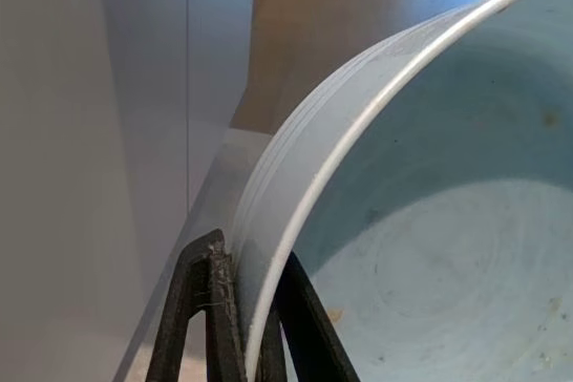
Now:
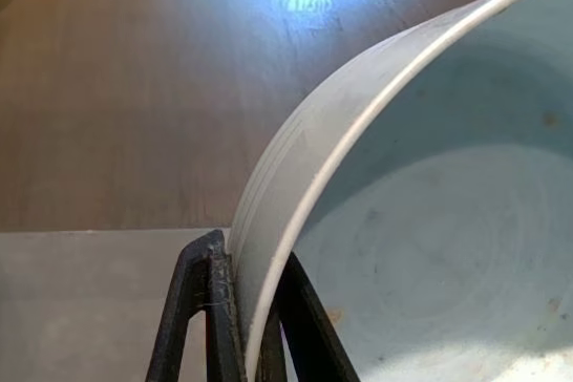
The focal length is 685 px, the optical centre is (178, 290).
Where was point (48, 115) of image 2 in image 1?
[302, 48]
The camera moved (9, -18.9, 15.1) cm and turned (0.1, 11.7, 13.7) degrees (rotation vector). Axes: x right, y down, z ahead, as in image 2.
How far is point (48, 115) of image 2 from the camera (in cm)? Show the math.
In image 1: (302, 48)
Lens distortion: small
Corrected for the turn = (302, 48) rotated by (-0.1, -11.7, -13.7) degrees = (102, 45)
Shift in y = 45 − 115 = -70 px
Pixels from centre = 45 − 290 = -245 px
Depth = (focal length × move down − pixels from centre × move ahead) / shift = (685 × (-18.9) − (-245) × 15.1) / (-70) = (-12946.5 − (-3699.5)) / (-70) = -9247 / (-70) = 132.1 cm
